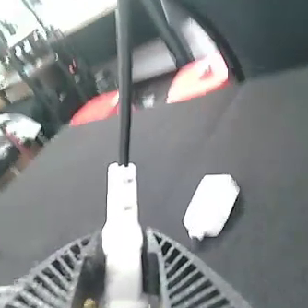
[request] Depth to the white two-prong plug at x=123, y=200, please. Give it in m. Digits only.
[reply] 0.123
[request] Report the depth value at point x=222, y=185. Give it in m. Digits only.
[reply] 0.338
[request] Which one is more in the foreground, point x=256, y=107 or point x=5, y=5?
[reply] point x=256, y=107
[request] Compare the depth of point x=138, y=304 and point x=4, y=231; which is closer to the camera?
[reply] point x=138, y=304
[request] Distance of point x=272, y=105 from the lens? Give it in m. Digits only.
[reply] 0.410
